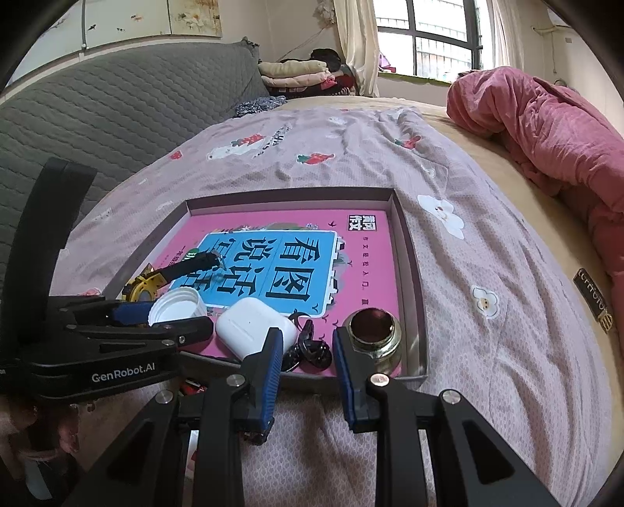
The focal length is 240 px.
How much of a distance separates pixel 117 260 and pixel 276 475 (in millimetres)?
350

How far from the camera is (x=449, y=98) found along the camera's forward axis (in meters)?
0.65

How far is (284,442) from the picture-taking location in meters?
0.13

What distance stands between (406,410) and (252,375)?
5.6cm

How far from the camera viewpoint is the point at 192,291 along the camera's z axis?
183mm

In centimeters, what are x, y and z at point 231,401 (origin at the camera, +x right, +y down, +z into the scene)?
(-2.5, 4.2, 6.6)

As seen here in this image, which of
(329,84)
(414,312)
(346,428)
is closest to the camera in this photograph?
(346,428)

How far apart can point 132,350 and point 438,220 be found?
0.986 ft

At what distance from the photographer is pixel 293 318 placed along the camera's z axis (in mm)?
186

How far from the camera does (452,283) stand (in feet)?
0.65

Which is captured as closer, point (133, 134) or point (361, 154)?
point (361, 154)

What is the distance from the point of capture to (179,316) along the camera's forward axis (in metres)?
0.17

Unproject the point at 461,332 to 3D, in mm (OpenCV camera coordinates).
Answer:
(121, 48, 159)

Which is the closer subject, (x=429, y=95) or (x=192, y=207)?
(x=192, y=207)

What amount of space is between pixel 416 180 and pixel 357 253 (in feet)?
0.74

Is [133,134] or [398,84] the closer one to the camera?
[133,134]

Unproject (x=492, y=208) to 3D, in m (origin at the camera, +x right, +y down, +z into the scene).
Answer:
(0.252, -0.089, 0.250)

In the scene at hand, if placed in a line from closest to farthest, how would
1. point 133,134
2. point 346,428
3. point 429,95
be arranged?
point 346,428
point 133,134
point 429,95

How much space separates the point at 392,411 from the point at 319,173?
38.8cm

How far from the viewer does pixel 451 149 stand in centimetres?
39.0

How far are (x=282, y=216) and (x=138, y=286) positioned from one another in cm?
19.1

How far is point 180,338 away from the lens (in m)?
0.13

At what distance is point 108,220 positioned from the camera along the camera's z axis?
38.2 cm
